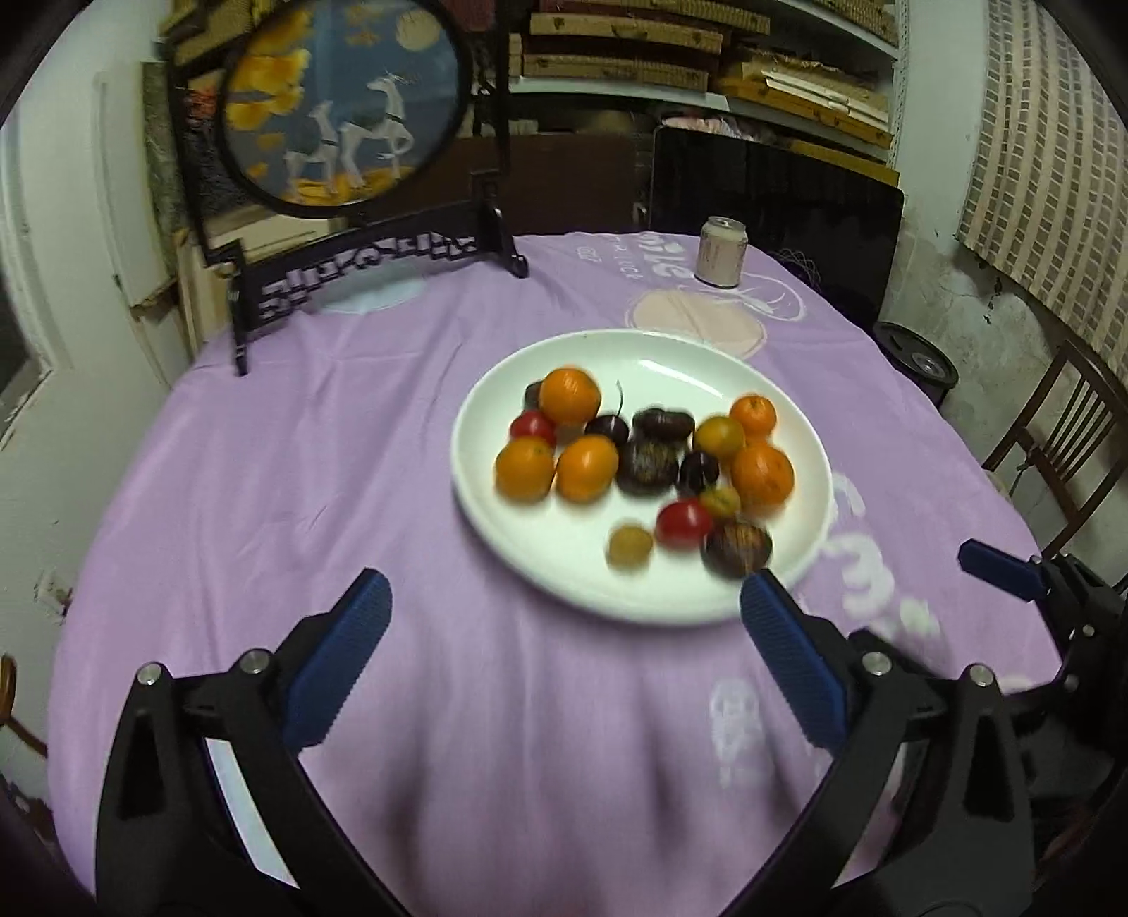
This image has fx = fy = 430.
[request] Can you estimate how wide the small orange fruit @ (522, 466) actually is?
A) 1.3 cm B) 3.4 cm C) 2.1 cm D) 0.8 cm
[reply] B
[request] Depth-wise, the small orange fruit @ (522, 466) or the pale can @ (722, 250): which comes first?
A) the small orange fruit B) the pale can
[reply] A
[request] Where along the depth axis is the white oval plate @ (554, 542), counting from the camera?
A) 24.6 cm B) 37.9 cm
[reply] A
